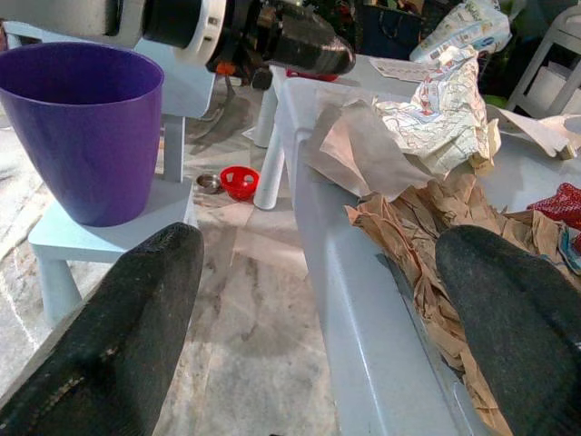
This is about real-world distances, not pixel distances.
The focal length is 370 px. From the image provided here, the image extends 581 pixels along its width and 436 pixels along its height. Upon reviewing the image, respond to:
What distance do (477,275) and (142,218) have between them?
2.747 ft

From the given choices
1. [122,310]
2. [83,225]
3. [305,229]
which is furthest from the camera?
[83,225]

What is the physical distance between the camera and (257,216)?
4.247 ft

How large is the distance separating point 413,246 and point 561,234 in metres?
0.12

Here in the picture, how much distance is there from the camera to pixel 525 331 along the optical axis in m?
0.07

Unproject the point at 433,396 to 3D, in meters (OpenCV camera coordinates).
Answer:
(0.056, 0.070, 0.141)

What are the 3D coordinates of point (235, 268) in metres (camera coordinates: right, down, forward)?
(-0.154, 0.163, 1.104)

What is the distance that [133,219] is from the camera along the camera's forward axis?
0.83m

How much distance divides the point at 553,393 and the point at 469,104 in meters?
0.27

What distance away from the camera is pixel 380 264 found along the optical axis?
7.51 inches

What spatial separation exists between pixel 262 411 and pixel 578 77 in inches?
64.02

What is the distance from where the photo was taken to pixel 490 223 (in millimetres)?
216

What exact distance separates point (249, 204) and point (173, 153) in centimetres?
45.4

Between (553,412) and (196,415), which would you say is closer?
(553,412)

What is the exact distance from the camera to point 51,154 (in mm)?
631

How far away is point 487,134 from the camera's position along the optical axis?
280mm

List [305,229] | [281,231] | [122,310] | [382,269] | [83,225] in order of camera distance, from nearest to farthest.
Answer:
[122,310]
[382,269]
[305,229]
[83,225]
[281,231]

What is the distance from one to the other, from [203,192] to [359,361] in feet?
4.02

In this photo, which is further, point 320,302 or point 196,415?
point 196,415

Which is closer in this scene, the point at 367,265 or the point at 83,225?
the point at 367,265

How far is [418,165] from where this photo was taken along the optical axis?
10.26 inches

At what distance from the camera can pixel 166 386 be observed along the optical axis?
0.254 ft

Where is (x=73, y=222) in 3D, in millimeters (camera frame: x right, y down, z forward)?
(-458, 18, 793)
